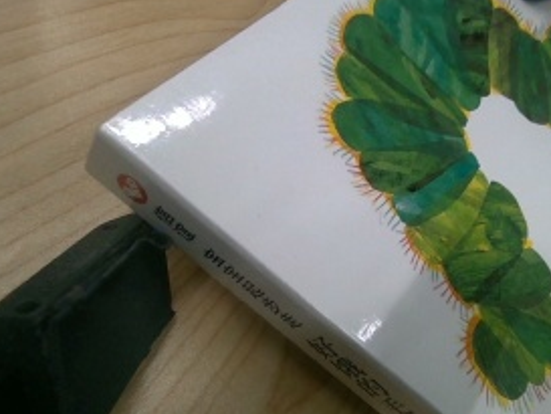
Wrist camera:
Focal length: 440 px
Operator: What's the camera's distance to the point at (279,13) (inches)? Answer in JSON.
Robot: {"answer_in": 4.0}
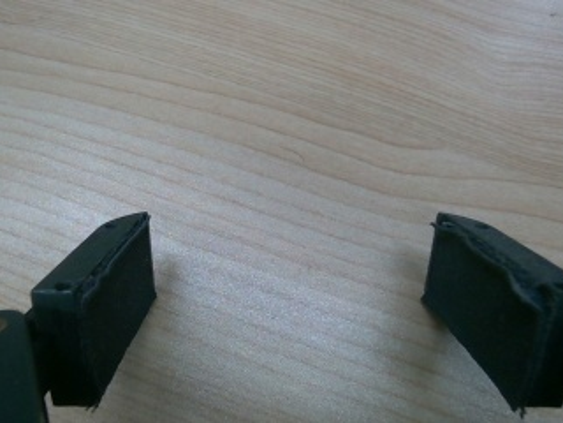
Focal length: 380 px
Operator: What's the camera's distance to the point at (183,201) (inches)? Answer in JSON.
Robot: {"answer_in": 4.5}
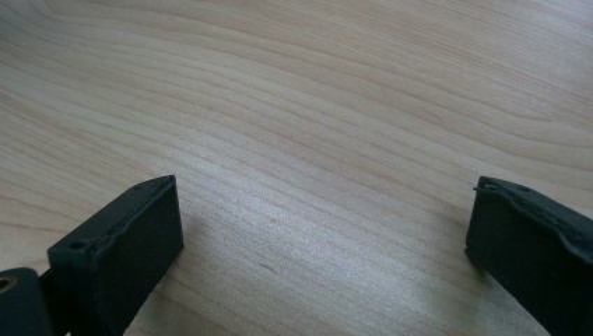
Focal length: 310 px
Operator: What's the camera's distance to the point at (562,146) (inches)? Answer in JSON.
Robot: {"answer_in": 4.4}
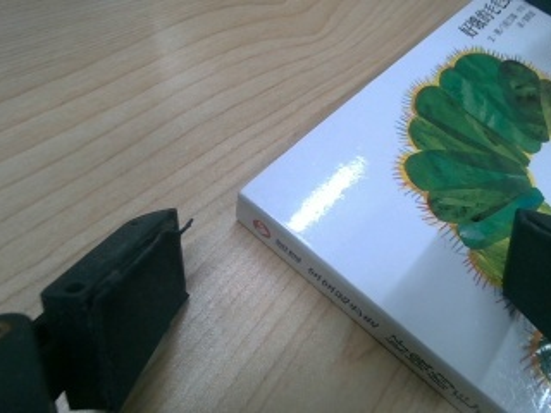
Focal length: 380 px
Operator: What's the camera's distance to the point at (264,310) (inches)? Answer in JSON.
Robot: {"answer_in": 4.0}
